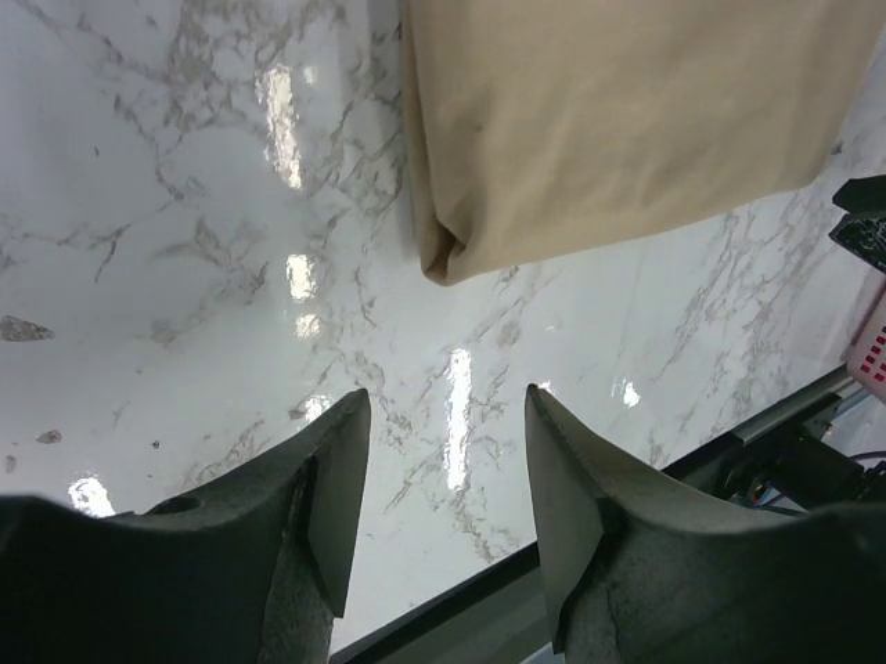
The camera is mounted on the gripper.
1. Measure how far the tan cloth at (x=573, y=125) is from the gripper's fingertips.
roughly 0.100 meters
